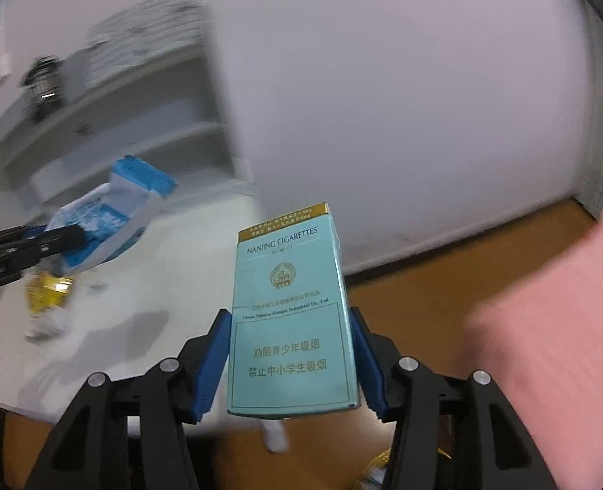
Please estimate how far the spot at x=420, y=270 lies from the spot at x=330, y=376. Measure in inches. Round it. roughly 46 inches
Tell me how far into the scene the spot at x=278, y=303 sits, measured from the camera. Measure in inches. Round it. Roughly 4 inches from the viewpoint.
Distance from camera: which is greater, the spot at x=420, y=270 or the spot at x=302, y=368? Farther: the spot at x=420, y=270
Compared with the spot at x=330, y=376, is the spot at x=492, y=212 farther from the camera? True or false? True.
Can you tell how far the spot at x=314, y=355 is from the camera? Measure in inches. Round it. Somewhere near 4 inches.
